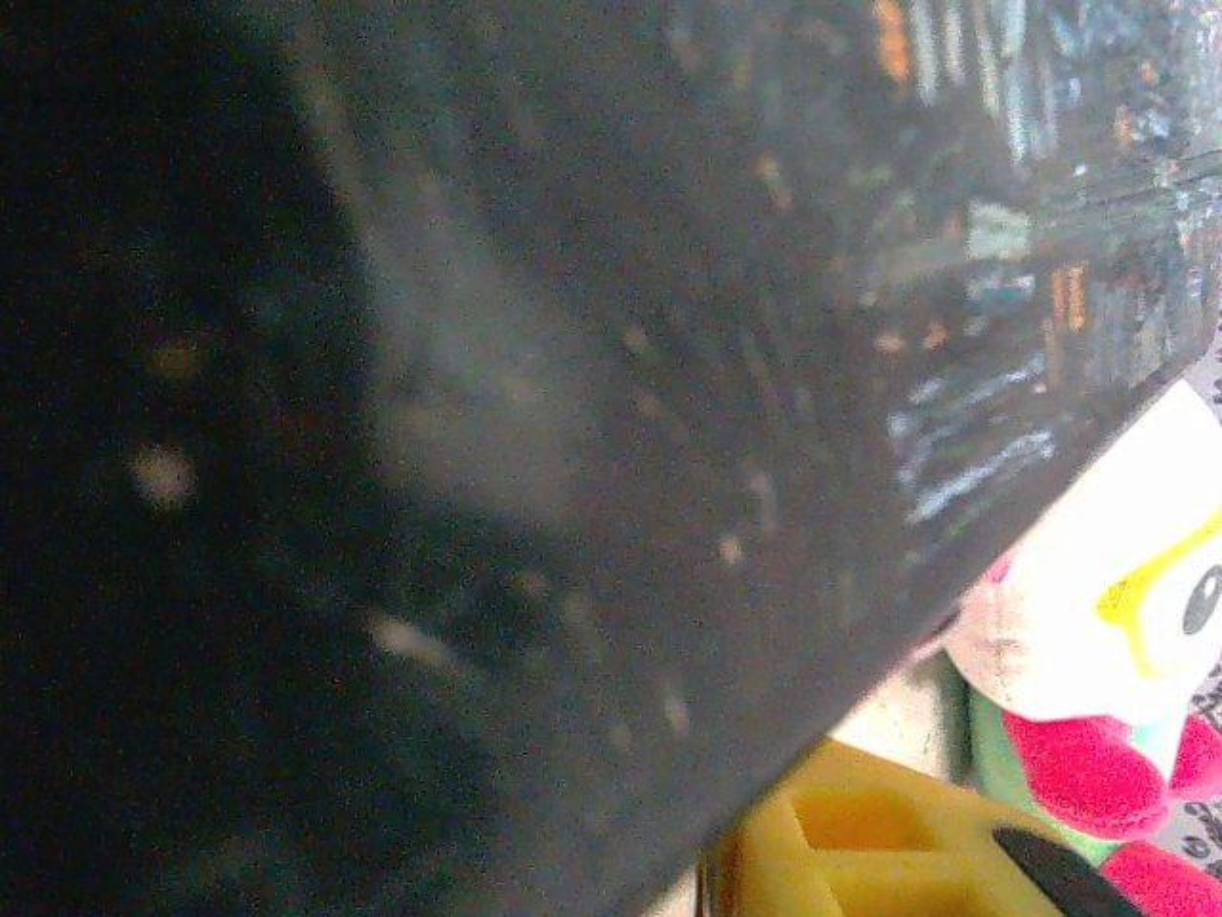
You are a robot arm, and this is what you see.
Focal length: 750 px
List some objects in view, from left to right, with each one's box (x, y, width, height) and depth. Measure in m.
1. white plush toy: [945, 382, 277, 535], 0.190 m
2. black plastic object: [993, 827, 149, 90], 0.054 m

